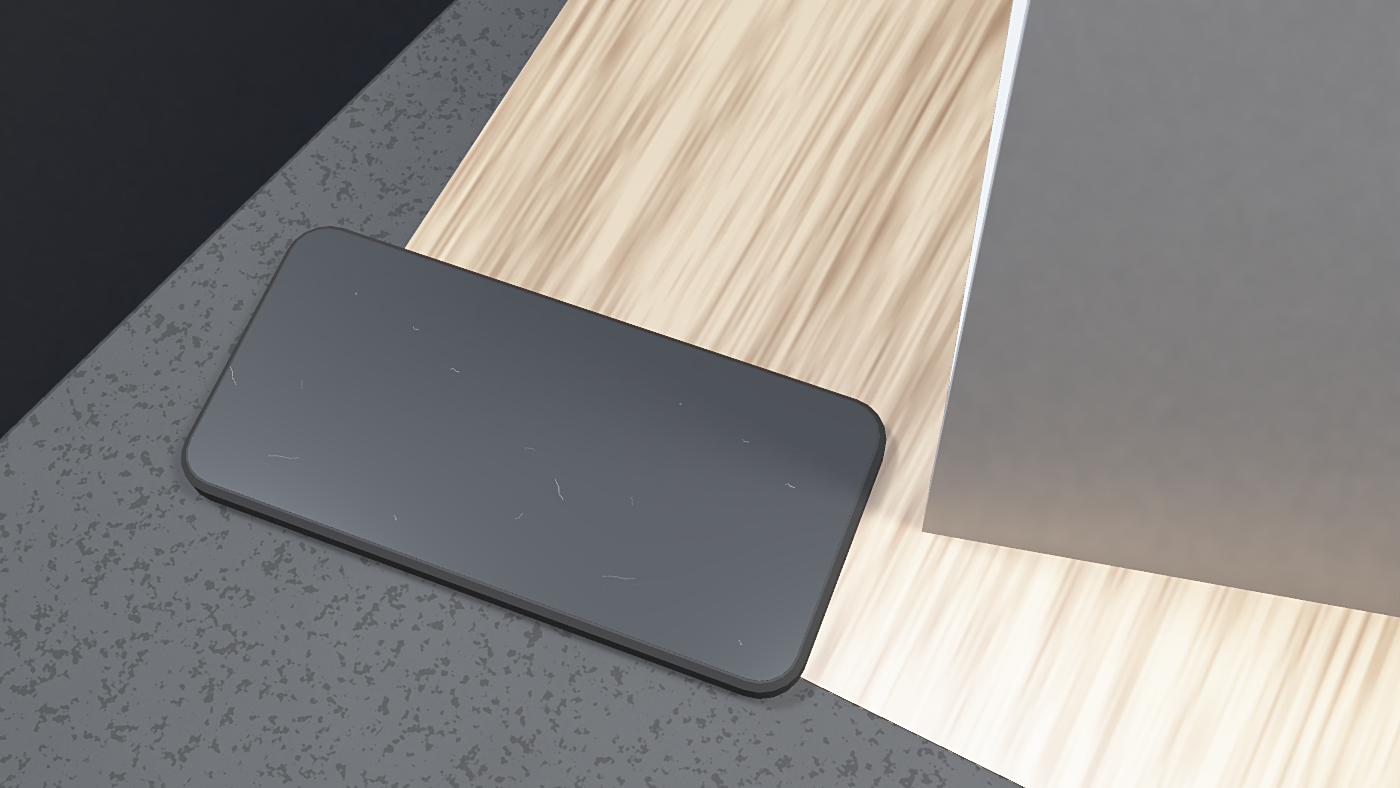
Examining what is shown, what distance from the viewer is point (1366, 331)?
0.300 metres

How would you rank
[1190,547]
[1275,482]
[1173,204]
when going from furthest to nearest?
[1190,547] → [1275,482] → [1173,204]

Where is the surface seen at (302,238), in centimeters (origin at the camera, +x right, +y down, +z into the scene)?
(-9.3, -3.6, 44.5)

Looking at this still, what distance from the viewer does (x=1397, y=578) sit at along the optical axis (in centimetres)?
38.7

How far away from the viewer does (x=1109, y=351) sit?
0.324 metres

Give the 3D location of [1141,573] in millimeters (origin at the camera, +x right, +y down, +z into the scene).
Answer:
(96, 39, 412)

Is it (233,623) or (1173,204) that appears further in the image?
(233,623)

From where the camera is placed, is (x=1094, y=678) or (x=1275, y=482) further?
(x=1094, y=678)

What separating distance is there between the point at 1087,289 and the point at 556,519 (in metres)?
0.149

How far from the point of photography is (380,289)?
1.439ft

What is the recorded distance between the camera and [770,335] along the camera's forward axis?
1.442ft

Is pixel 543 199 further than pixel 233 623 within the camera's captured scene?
Yes

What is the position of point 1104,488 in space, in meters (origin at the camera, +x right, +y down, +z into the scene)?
(0.080, 0.019, 0.376)

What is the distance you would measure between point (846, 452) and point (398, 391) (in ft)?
0.333

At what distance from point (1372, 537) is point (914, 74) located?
0.164m

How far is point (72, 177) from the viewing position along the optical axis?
0.994 metres

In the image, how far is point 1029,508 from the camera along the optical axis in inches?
15.49

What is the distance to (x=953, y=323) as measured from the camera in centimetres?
43.9

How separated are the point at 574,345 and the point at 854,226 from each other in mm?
74

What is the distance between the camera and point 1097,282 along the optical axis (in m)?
0.303

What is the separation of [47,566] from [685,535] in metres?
0.143

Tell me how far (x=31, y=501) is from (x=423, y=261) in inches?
4.08

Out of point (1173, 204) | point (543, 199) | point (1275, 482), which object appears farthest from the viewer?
point (543, 199)
